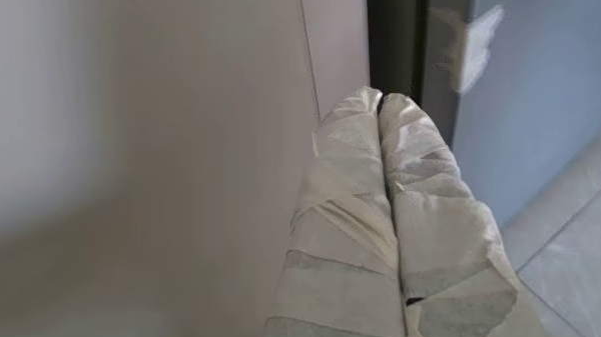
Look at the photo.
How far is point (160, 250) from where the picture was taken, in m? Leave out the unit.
0.60
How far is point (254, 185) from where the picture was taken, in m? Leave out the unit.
0.63
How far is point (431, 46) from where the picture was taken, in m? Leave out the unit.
0.59
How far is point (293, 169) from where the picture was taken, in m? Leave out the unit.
0.66
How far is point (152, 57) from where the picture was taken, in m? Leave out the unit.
0.43
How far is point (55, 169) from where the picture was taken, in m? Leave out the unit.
0.44
